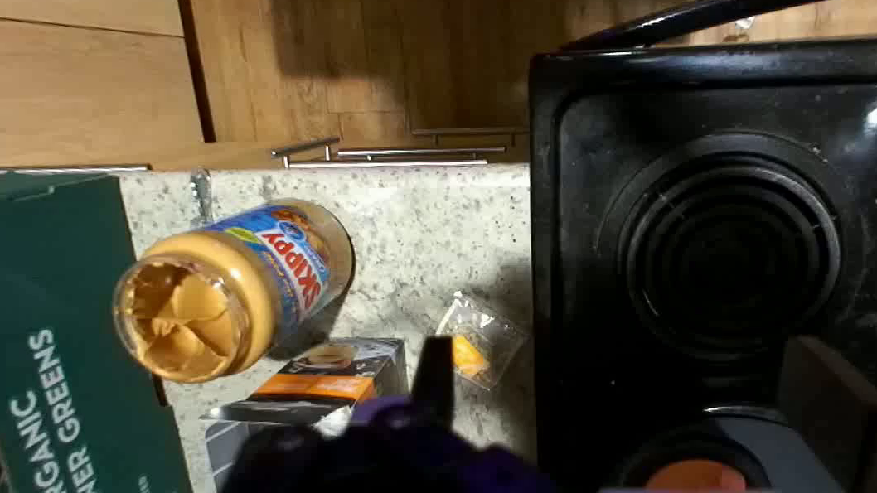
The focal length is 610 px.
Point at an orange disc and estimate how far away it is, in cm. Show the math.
Position in the image: (695, 476)
Endpoints: (650, 476), (742, 475)
Size in pixels = sqrt((742 - 650)^2 + (476 - 475)^2) = 92 px
Physical size: about 4.8 cm
Distance from the camera = focal length * physical size / size in pixels = 610 * 4.8 / 92 = 31.8 cm
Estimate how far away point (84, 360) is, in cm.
51.7
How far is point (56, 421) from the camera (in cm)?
48.9
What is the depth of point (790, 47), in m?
0.400
